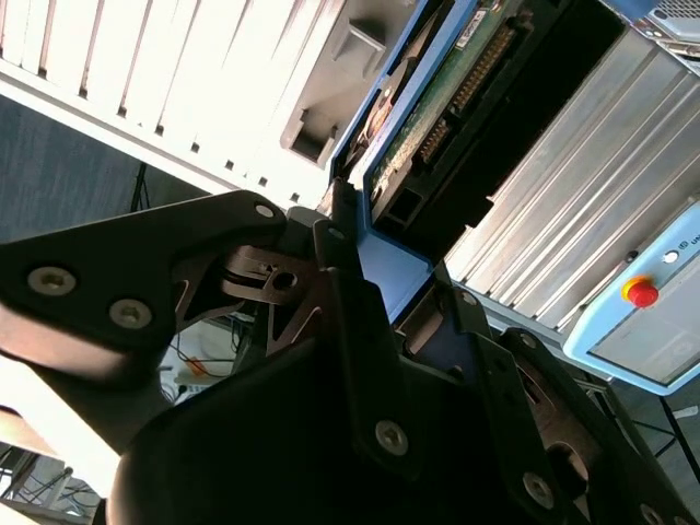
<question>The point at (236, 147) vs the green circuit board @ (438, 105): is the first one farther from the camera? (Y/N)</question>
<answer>Y.</answer>
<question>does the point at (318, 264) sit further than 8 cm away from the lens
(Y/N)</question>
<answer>Y.</answer>
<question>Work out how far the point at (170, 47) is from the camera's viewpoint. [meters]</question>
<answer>0.412 m.</answer>
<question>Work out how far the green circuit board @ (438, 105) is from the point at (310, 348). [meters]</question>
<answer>0.079 m.</answer>
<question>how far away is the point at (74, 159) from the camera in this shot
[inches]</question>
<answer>50.0 in.</answer>
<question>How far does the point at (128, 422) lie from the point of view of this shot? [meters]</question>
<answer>0.065 m.</answer>
